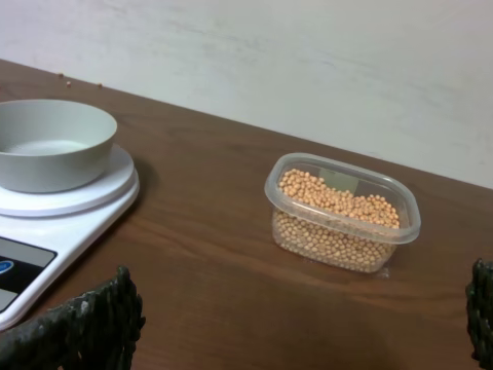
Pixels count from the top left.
Could a small rightward step, from the camera's view, help line the gripper up with the scoop seen at (41, 139)?
Answer: no
Which way must the camera pan, right or left, for the scoop seen at (41, 139) to leave the frame without ever passing the middle?
Answer: right
